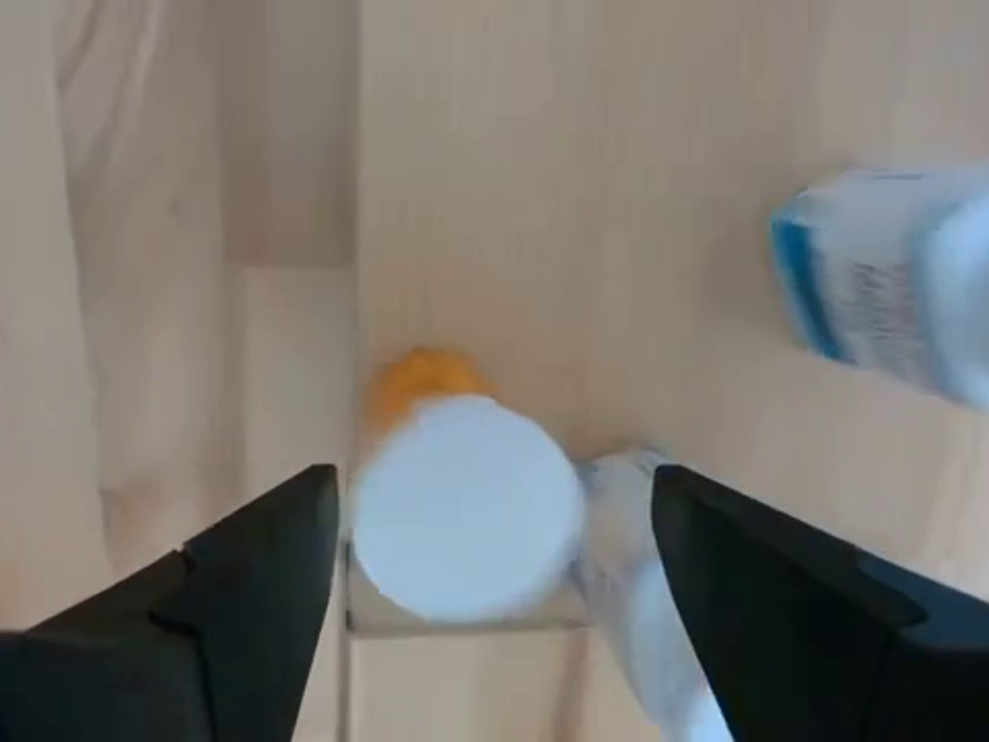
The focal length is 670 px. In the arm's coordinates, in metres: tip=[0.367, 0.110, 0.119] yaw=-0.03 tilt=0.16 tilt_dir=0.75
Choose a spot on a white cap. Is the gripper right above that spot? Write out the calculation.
White cap: at (466, 508)
Spot straight below the gripper: (491, 456)
Gap right in the image ≈ -0.005 m
Gap up in the image ≈ -0.010 m
Image right, in the arm's axes = (cos(yaw), sin(yaw)) = (cos(-0.03), sin(-0.03)) = (1.000, -0.030)
Image up, in the arm's axes = (-sin(yaw), cos(yaw)) = (0.030, 1.000)
Move = gap right · image right + gap up · image up = -0.005 · (1.000, -0.030) + (-0.010) · (0.030, 1.000) = (-0.005, -0.010) m
Goal = tip + move = (0.367, 0.110) + (-0.005, -0.010) = (0.362, 0.100) m
Length of the move = √((-0.005)² + (-0.010)²) = 0.011 m
Lined up (within 0.02 m)? 0.011 < 0.02, so yes
